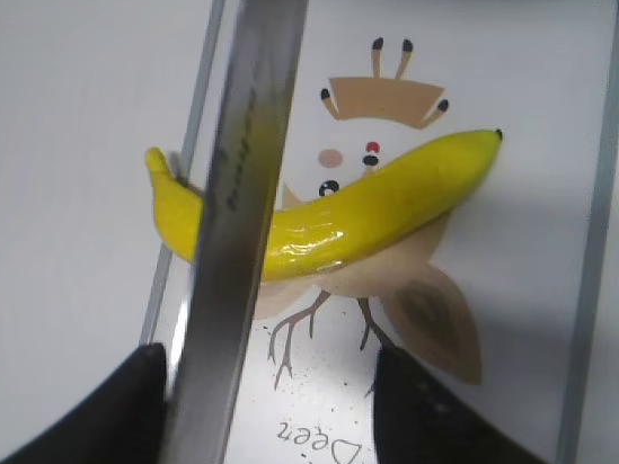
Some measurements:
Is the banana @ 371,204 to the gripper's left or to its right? right
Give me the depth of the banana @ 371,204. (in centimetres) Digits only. 25.5
